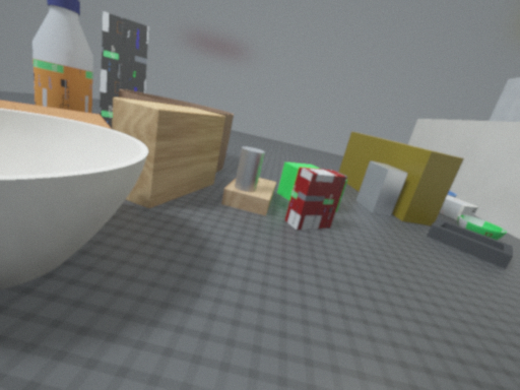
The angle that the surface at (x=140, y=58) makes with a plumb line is 14 deg.
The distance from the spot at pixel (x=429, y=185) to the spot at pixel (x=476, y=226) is 9.4 cm.
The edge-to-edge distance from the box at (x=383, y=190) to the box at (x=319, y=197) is 11.9 cm.
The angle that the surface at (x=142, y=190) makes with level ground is 90 deg.
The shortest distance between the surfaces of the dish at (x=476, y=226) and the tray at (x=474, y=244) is 3.4 cm.
